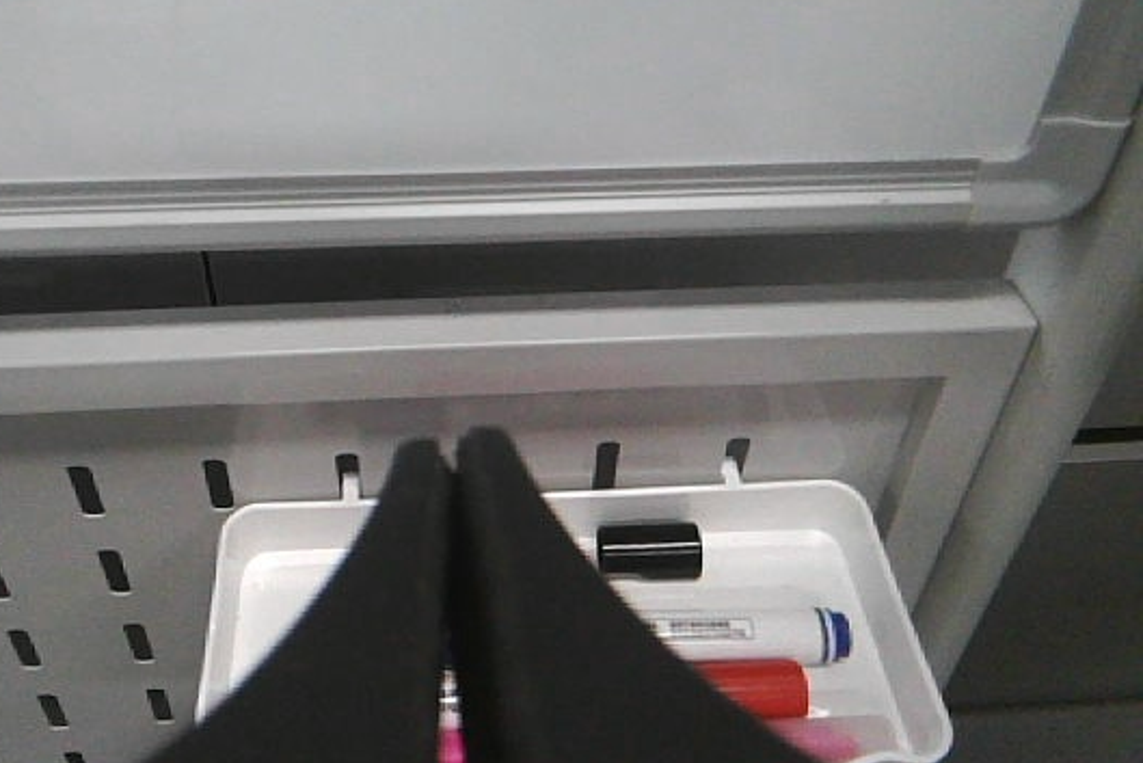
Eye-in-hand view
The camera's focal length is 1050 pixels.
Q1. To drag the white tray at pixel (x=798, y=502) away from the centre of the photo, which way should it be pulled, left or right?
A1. right

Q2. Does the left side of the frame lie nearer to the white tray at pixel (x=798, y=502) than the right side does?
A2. no

